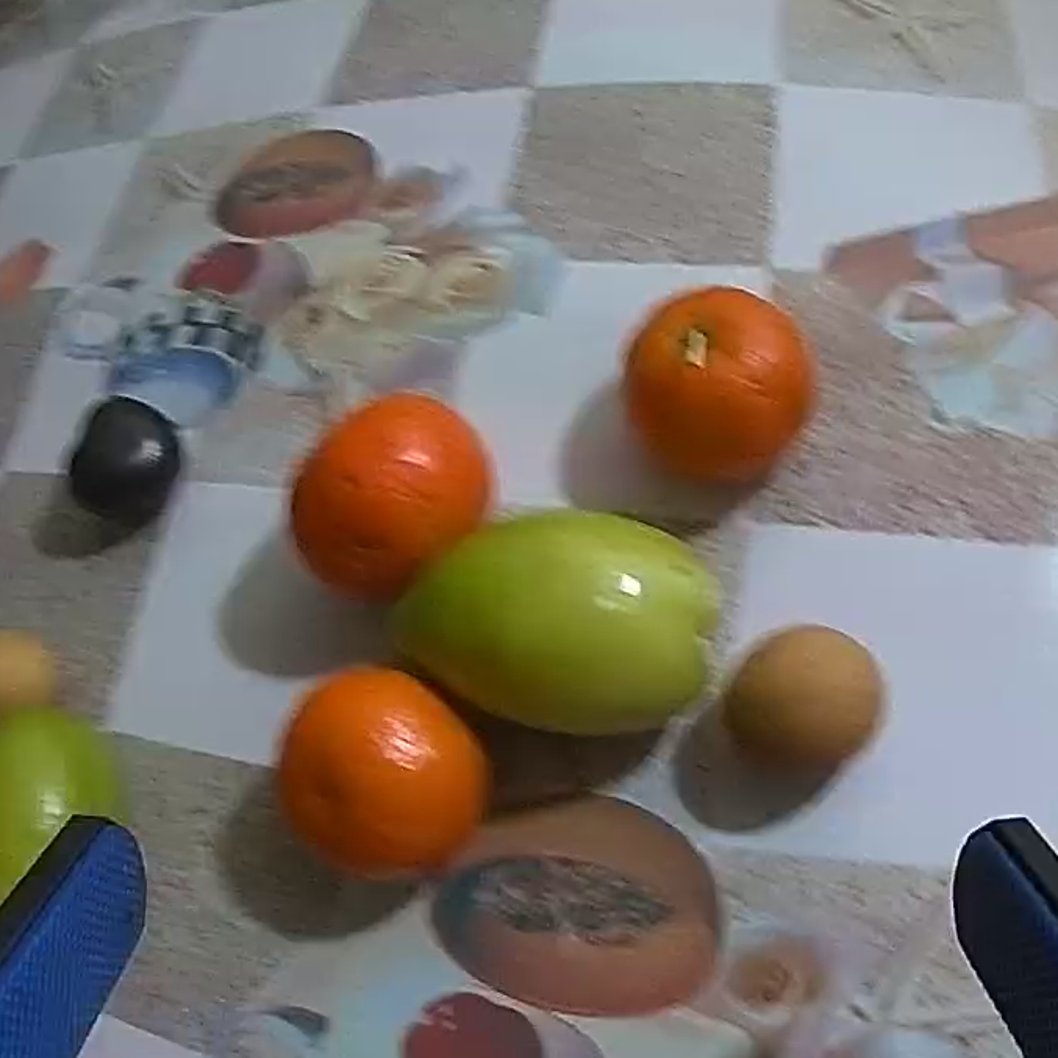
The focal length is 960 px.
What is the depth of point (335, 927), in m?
0.170
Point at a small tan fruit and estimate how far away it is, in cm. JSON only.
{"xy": [802, 700], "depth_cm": 14.7}
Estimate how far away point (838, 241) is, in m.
0.201
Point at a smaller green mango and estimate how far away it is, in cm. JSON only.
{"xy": [568, 622], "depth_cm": 14.8}
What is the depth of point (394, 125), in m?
0.249
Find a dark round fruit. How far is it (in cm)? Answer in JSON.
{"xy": [125, 460], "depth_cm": 20.2}
